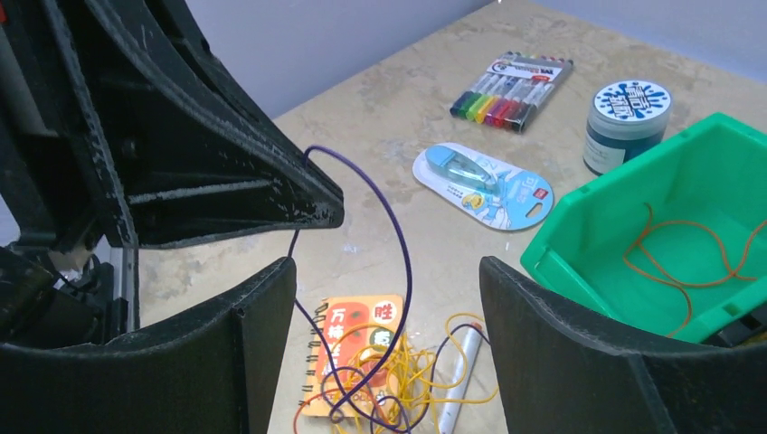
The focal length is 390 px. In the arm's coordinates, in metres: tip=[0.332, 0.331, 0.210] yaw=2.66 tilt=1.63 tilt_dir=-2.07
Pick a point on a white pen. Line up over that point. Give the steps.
White pen: at (472, 339)
Where the gripper would land: (463, 415)
Error right in the picture ≈ 0.015 m
Error up in the picture ≈ 0.056 m
Picture right, in the arm's axes = (cos(yaw), sin(yaw)) = (cos(2.66), sin(2.66)) = (-0.886, 0.463)
Picture up, in the arm's axes = (-sin(yaw), cos(yaw)) = (-0.463, -0.886)
Move = error right × picture right + error up × picture up = 0.015 × (-0.886, 0.463) + 0.056 × (-0.463, -0.886) = (-0.039, -0.043) m
New position = tip + move = (0.332, 0.331) + (-0.039, -0.043) = (0.293, 0.288) m
Length of the move = √((-0.039)² + (-0.043)²) = 0.058 m
Already lined up (within 0.02 m)? 0.058 ≥ 0.02, so no
